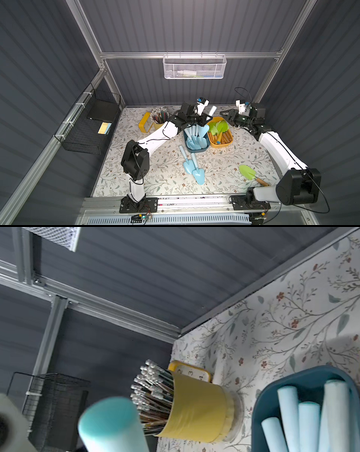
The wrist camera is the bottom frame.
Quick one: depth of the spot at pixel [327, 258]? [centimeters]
43.1cm.
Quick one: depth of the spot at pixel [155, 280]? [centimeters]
73.3cm.
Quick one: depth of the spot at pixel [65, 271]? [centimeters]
77.9cm.
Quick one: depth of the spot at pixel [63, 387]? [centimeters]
75.2cm.
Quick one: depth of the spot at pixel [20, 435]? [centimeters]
16.1cm.
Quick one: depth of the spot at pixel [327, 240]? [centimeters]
47.0cm.
